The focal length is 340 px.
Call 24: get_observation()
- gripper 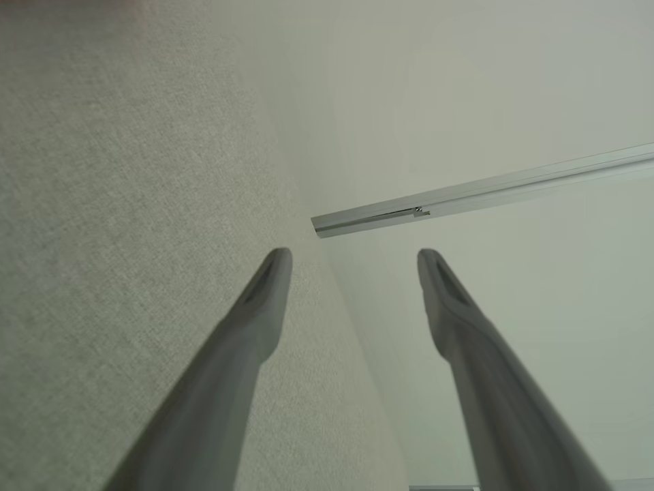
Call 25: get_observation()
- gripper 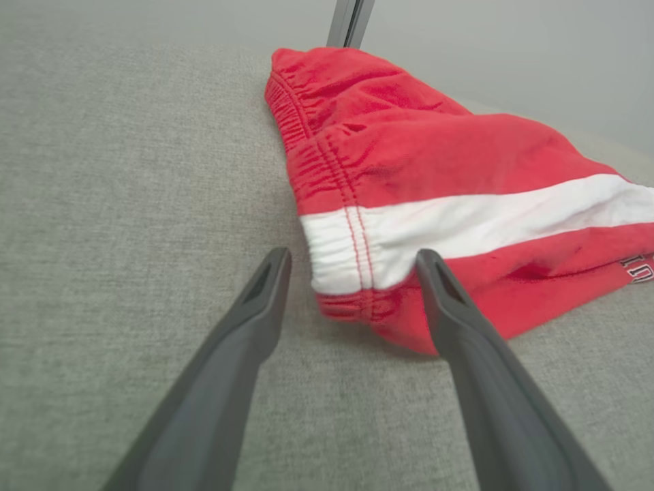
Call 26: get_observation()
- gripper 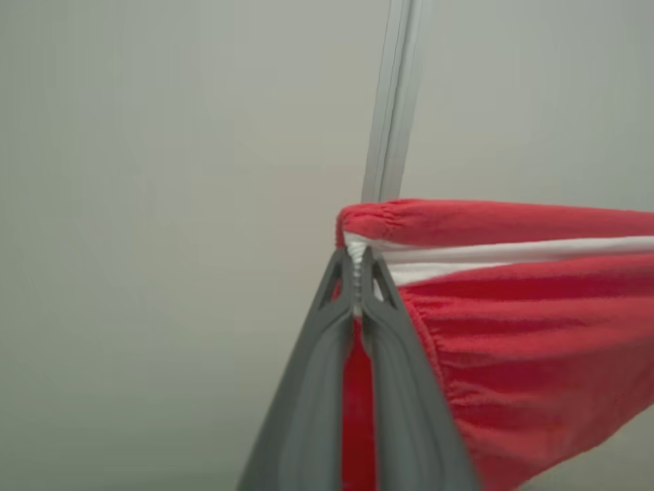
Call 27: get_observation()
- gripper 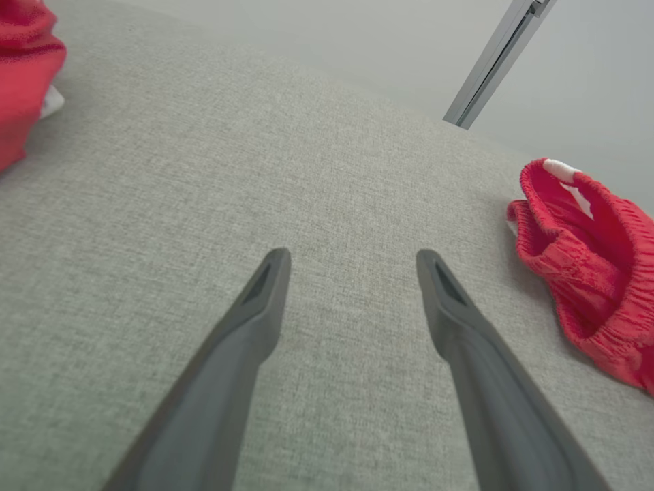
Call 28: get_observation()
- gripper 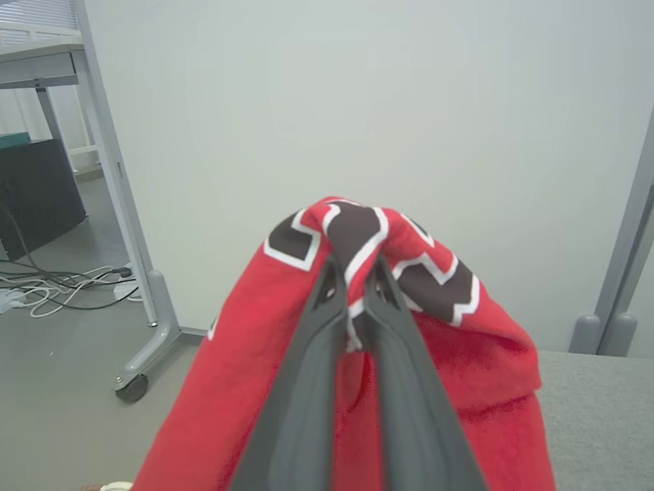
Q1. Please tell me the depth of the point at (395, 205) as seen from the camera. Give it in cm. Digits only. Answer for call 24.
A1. 70.5

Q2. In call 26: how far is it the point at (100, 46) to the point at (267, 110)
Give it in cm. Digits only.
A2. 19.4

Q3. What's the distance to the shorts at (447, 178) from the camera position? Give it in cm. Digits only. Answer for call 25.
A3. 12.9

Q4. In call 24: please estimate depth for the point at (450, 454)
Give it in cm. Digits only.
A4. 106.0

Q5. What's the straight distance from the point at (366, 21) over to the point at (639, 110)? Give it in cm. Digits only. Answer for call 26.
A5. 59.3

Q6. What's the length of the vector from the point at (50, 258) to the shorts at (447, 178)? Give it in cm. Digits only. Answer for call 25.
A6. 14.7

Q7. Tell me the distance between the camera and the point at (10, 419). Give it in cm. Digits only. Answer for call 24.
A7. 12.4

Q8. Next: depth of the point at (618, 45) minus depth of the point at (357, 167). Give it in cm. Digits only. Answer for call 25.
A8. 48.2

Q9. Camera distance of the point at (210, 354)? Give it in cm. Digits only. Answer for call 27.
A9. 7.1

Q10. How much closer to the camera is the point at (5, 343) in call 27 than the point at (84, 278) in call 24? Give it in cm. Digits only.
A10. 4.3

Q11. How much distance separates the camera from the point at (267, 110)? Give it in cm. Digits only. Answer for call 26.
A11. 44.2

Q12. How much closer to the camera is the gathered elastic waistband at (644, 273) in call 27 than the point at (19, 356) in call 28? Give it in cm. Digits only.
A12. 89.6

